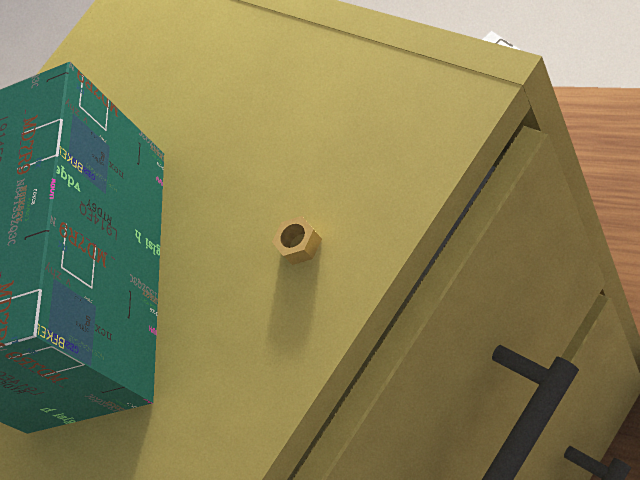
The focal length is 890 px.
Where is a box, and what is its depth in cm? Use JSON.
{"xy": [75, 253], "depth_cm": 33.1}
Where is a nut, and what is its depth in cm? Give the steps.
Location: (290, 233)
Opposite edges: (281, 222), (312, 258)
Apparent size = √((312 − 281)² + (258 − 222)²) = 48 px
Real size ≈ 2.0 cm
Depth = focal length × real size / apparent size = 890 × 2.0 / 48 = 37.1 cm
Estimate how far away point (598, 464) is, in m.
0.511
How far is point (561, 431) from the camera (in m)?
0.504
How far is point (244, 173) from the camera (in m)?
0.392
